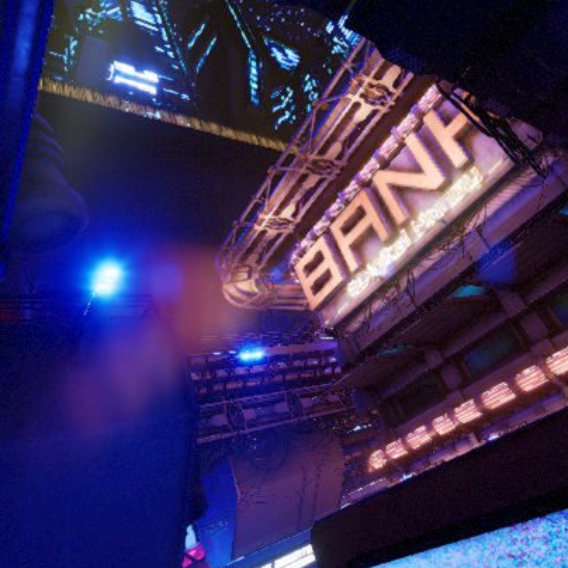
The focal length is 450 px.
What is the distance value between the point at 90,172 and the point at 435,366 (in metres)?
70.6

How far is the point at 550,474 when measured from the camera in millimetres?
1746

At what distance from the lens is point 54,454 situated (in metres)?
9.85

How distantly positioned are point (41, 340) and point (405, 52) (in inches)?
423

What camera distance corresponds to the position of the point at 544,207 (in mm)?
17865

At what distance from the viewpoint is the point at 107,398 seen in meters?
10.7

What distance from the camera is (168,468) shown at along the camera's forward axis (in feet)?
37.5

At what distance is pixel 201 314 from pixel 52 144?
6705 centimetres

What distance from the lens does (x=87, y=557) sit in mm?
10715

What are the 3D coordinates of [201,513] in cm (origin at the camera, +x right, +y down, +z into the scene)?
(-218, 630, 1284)

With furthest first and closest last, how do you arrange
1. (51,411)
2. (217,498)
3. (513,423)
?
(217,498)
(513,423)
(51,411)

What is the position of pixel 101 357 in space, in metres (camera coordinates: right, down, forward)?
(-4.27, 1.74, 11.22)

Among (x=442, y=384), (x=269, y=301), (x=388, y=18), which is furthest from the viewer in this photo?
(x=269, y=301)

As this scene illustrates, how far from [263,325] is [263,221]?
4554 cm

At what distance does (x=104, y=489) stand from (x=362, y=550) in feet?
31.7

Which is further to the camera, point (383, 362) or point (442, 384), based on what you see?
point (442, 384)

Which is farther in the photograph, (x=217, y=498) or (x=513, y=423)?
(x=217, y=498)

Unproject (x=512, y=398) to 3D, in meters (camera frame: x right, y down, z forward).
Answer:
(9.73, 4.83, 18.38)

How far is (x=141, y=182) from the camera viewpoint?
81.4 m

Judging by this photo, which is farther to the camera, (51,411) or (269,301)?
(269,301)

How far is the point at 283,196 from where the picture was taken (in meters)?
26.3

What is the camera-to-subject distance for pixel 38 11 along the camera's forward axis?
487 cm

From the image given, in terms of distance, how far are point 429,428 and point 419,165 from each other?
12.7 metres
